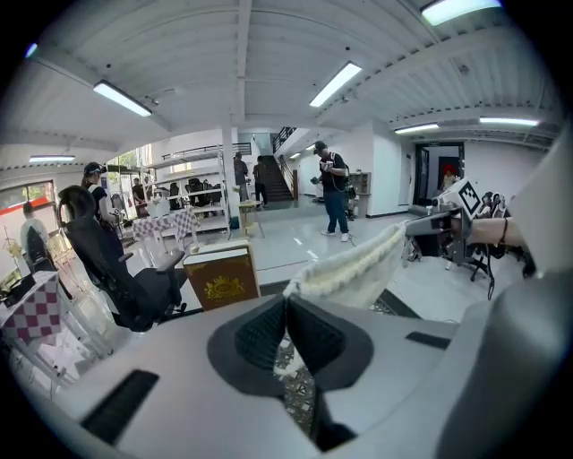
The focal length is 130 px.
what's the gap in depth from the spot at pixel column 198, row 158 to the spot at pixel column 405, row 202
[m] Leave out the unit. 1.14
Quick check: how far is the spot at pixel column 198, row 158 from the spot at pixel column 227, row 132, in m? Leave out the unit. 0.95
What is the true 3D distance from the spot at pixel column 355, row 200 to the spot at pixel column 405, row 202, in m? Leave out the unit. 2.18
From where this photo was taken, how far away is the spot at pixel column 392, row 156, in m? Leave out the unit. 3.07
distance from the spot at pixel column 400, row 154 to the spot at pixel column 392, row 156, in m? Leave out the unit. 0.46
Estimate depth: the spot at pixel column 380, row 152. [m] Leave out the unit. 2.95
